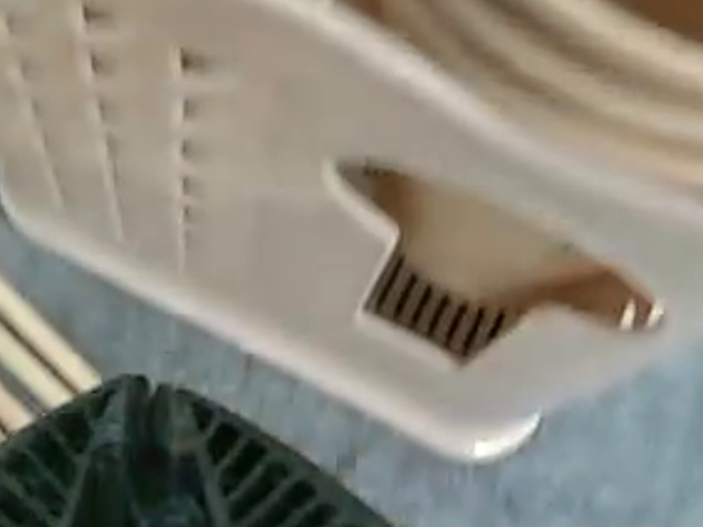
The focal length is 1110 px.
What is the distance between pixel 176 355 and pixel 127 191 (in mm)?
61

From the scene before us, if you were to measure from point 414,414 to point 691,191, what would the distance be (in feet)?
0.465

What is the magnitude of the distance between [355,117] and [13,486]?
60mm

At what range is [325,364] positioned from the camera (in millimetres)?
257

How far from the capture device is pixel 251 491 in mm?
107

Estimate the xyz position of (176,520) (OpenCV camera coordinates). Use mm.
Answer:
(-17, 25, 110)

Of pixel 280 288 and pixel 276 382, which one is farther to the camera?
pixel 276 382

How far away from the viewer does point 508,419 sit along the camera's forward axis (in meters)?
0.244

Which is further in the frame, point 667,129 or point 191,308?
point 191,308

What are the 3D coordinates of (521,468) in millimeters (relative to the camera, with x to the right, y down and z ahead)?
(38, 47, 265)

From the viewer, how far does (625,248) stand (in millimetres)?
136

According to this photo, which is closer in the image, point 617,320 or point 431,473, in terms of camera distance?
point 617,320

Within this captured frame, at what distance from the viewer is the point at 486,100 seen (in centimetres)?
12.1

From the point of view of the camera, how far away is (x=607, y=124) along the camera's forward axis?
0.383 ft

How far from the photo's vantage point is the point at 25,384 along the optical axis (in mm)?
253

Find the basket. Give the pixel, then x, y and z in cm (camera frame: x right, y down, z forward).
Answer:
(152,95), at (-3.0, -2.5, 16.3)

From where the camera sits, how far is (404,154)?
14.0 cm

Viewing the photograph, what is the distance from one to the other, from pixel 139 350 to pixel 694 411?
13.1 cm
